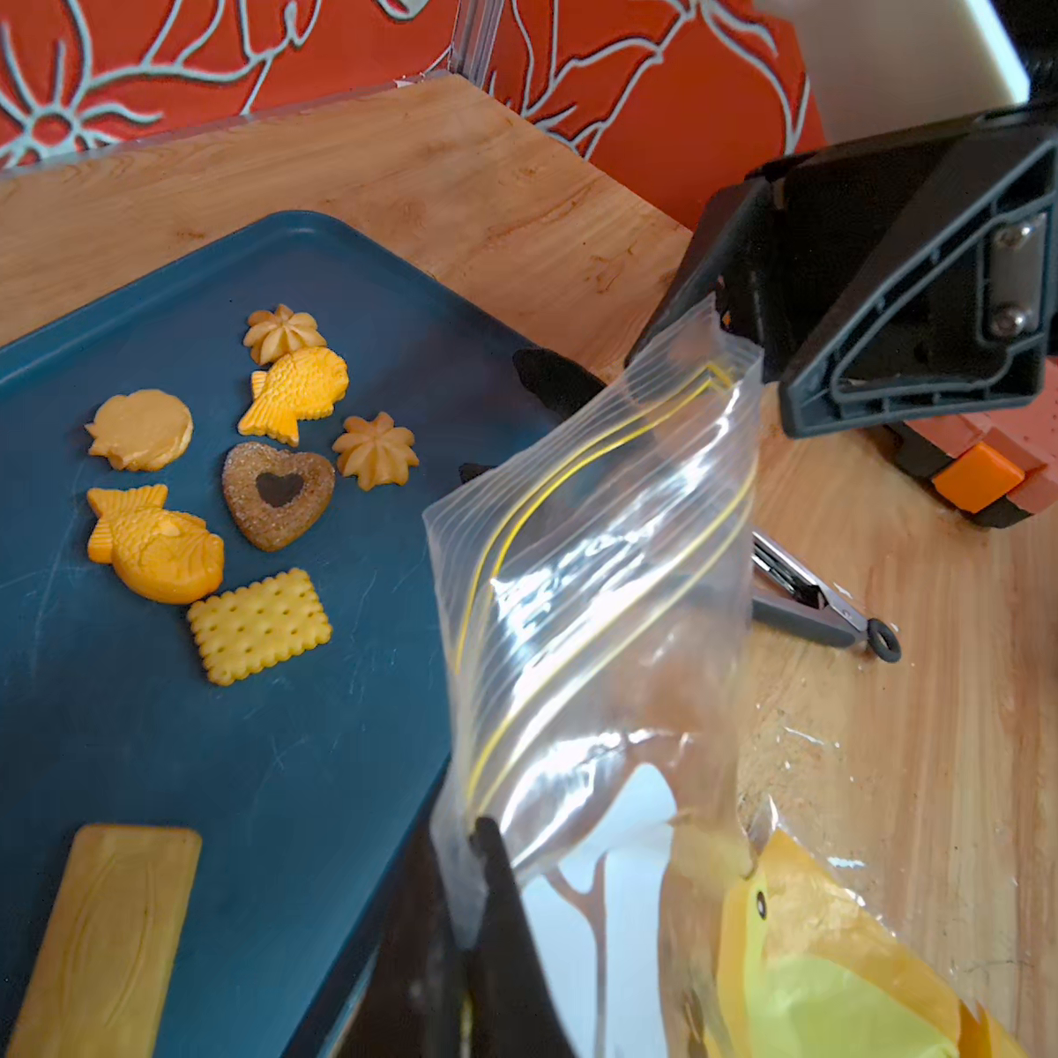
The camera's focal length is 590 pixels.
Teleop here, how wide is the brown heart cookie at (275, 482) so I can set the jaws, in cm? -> 4.5 centimeters
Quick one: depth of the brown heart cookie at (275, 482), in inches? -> 10.5 inches
